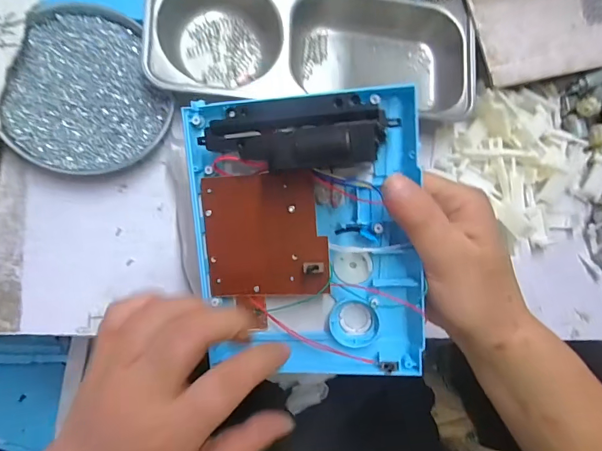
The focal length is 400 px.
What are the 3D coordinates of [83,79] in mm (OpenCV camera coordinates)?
(-178, -118, 344)

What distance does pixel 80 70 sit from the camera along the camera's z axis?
343mm

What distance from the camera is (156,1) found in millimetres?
333

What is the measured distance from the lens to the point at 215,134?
224 millimetres

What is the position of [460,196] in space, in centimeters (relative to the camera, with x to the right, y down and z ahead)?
(8.9, -1.5, 22.5)

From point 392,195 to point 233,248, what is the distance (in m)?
0.100

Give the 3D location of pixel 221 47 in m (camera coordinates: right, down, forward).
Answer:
(-0.070, -0.156, 0.372)

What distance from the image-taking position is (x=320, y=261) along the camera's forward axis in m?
0.234

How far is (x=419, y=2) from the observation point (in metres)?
0.385

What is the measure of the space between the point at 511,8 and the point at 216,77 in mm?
277

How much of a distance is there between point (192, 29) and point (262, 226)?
0.225 m

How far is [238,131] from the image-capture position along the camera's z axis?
0.224 metres

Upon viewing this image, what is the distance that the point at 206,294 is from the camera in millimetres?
248

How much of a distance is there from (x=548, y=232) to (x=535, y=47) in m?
0.173

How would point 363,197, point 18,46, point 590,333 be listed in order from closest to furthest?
1. point 363,197
2. point 18,46
3. point 590,333

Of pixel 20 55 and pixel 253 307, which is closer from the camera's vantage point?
pixel 253 307

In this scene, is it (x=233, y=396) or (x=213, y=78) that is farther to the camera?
(x=213, y=78)

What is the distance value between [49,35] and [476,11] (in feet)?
1.197

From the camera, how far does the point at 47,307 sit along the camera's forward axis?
0.321 m

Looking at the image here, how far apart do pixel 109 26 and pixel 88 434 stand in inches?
12.25

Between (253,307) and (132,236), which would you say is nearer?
(253,307)

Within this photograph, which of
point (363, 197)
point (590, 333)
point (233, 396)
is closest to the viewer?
point (233, 396)

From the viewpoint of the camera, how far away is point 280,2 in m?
0.357
